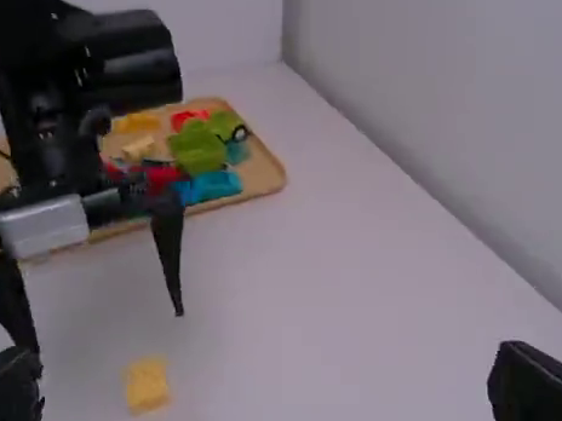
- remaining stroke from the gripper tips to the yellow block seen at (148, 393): 8.2 in
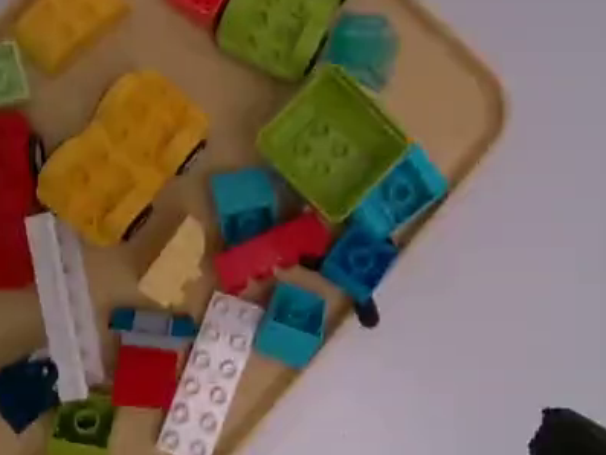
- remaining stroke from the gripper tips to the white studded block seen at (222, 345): 8.2 in
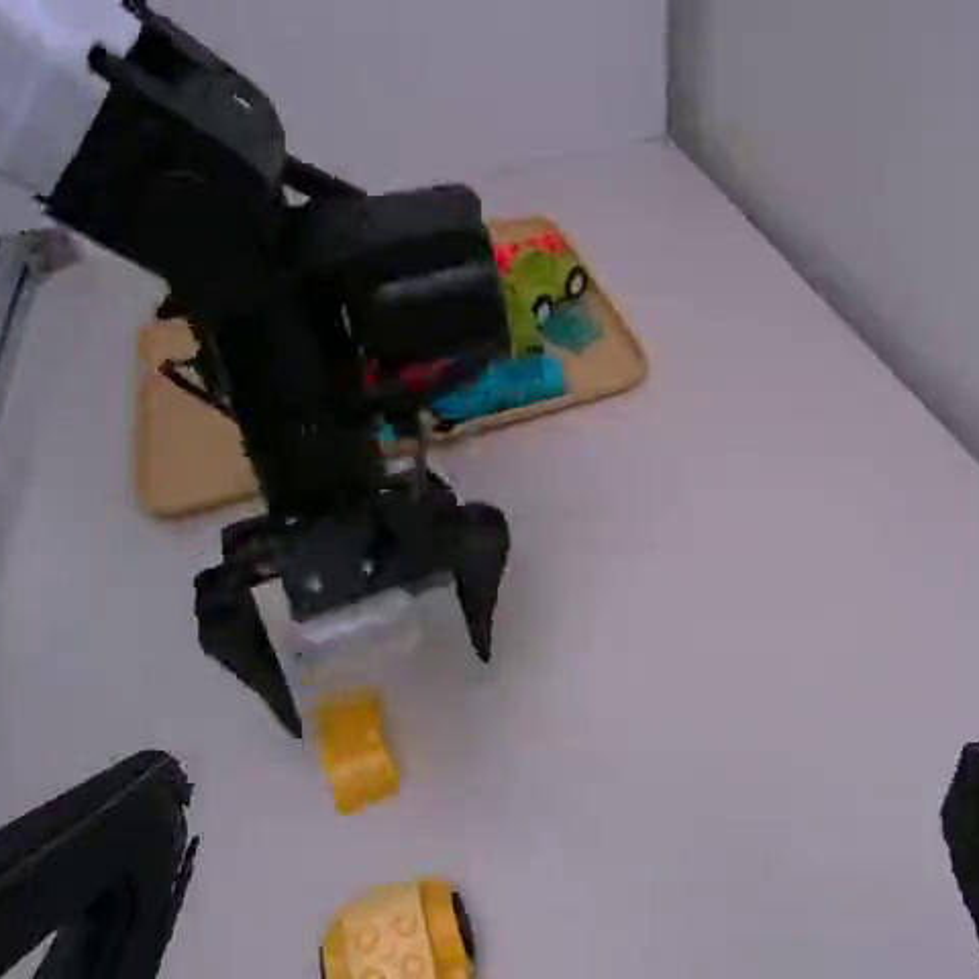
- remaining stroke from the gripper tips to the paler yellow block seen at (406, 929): 5.7 in
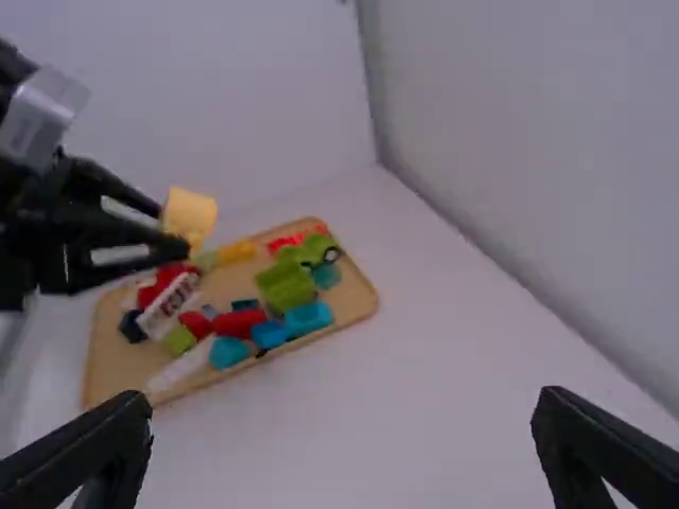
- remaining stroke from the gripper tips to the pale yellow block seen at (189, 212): 7.6 in
